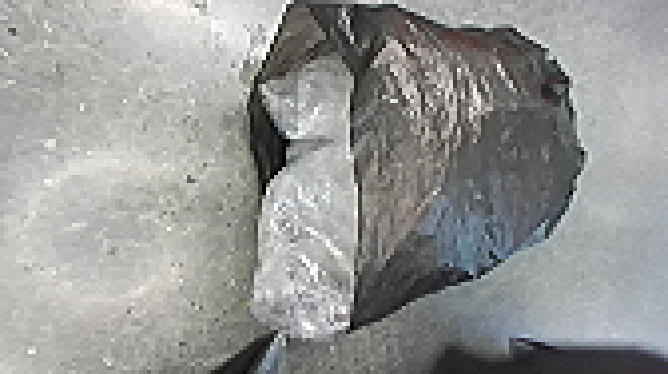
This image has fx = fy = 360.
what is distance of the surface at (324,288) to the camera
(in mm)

312

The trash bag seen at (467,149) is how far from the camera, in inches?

10.6

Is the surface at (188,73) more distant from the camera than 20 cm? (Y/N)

Y.

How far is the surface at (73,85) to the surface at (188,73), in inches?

4.4

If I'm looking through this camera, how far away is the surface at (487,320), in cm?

60.5

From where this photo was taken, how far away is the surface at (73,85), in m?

0.362

